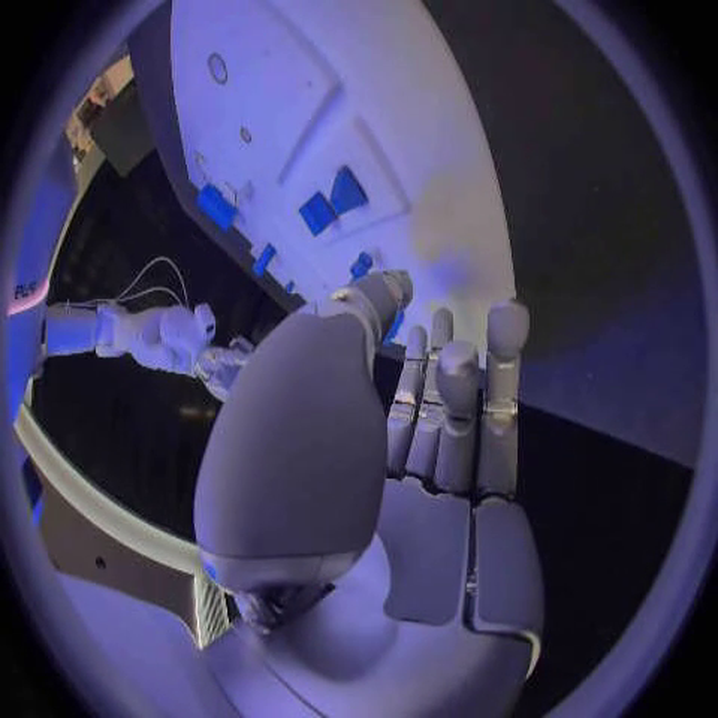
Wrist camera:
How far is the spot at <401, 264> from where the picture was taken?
15.8 cm.

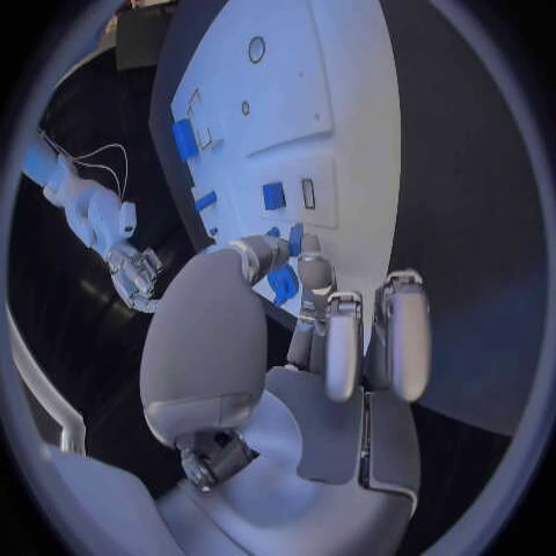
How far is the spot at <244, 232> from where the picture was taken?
25.7 cm.

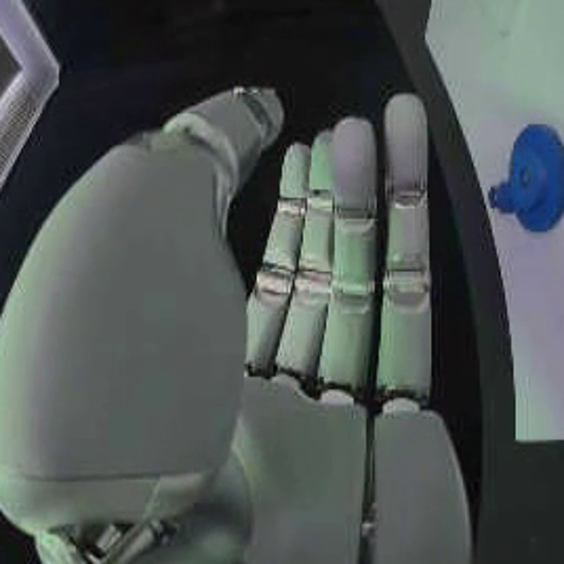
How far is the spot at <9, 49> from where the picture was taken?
78.9 cm.

